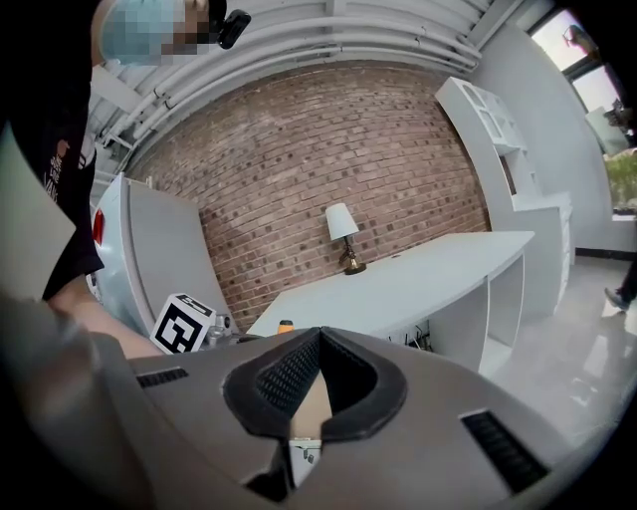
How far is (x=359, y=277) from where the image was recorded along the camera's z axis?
2.427 feet

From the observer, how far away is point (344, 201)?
0.917m

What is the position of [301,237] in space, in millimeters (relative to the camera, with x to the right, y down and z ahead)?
(-120, -90, 932)

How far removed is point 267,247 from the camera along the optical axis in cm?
93.7

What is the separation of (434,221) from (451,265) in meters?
0.624

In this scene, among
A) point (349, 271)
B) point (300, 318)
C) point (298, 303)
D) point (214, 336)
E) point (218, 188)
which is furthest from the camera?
point (218, 188)

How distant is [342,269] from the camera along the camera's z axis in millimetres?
944

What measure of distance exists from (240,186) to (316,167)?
0.527m

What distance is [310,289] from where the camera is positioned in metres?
0.823

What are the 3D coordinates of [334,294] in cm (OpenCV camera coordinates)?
(6.3, 18.3, 63.5)

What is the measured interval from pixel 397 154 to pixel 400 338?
127.1 centimetres

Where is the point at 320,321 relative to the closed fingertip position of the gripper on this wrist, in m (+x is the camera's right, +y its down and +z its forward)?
(0.009, 0.163, 0.339)

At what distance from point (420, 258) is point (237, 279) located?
3.671 feet

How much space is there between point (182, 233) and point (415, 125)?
1.814 m

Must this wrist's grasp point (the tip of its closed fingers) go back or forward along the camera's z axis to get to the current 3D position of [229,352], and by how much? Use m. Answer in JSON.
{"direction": "back", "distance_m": 0.044}

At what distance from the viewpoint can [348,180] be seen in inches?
35.78

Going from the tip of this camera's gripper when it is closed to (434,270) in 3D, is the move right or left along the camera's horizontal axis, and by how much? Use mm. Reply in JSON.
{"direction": "right", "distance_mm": 437}

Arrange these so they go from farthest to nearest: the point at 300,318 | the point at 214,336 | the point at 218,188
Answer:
the point at 218,188 → the point at 300,318 → the point at 214,336

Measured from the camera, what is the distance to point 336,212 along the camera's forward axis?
2.573 feet

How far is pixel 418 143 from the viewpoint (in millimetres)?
887

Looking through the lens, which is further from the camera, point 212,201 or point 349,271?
point 212,201

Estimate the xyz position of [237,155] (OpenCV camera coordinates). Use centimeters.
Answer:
(-59.6, -69.1, 89.7)

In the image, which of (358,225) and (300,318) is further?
(358,225)

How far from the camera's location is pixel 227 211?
3.029 ft

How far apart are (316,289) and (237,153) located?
3.544ft

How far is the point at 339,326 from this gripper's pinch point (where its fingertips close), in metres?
0.324
